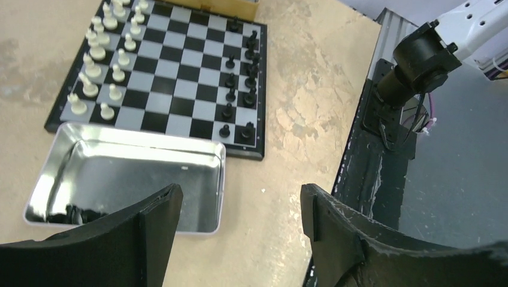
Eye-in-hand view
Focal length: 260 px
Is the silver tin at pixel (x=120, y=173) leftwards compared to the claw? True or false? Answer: true
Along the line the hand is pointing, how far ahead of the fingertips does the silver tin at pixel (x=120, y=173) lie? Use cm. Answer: Projected onto the approach axis, the distance from the fingertips to the silver tin at pixel (x=120, y=173) comes to 11.2 cm.
